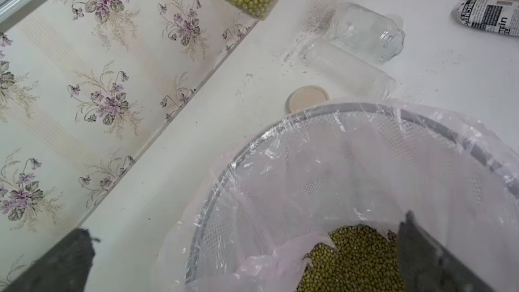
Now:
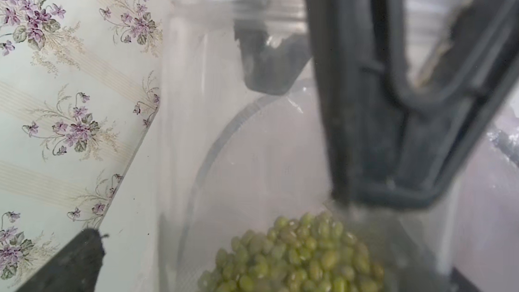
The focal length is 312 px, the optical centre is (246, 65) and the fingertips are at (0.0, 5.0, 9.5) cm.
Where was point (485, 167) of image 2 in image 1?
[494, 204]
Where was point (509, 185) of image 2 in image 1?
[515, 225]
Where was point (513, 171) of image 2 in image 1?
out of view
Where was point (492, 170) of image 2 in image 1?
[501, 209]
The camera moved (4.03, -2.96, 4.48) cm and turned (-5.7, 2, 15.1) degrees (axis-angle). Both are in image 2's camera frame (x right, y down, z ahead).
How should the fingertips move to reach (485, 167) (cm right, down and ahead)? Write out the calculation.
Same point in image 1: (494, 204)
Lens distortion: small
With the camera's turn undone = (494, 204) rotated by (5.7, -2, -15.1) degrees = (492, 102)
Parallax in y = 102 - 167 = -65 px
Pixels from centre = 102 - 65 = 37 px
Depth = (focal length * move down - pixels from centre * move ahead) / parallax = (312 * (-2.96) - 37 * 4.48) / (-65) = (-923.52 - 165.76) / (-65) = -1089.28 / (-65) = 16.8 cm
Right of the camera: about 12.9 cm
Down from the camera: about 5.2 cm
Offset = (right, down, depth) - fingertips = (12.9, 5.2, 16.8) - (0.0, 5.0, 9.5) = (12.9, 0.2, 7.3) cm
Between the fingers? no
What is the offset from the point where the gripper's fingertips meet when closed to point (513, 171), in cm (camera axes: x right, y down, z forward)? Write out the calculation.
Same point in image 1: out of view, so can't triangulate
Depth: about 15.3 cm
Right of the camera: about 13.2 cm
Down from the camera: about 4.9 cm
Offset = (right, down, depth) - fingertips = (13.2, 4.9, 15.3) - (0.0, 5.0, 9.5) = (13.2, -0.1, 5.8) cm
Between the fingers? no
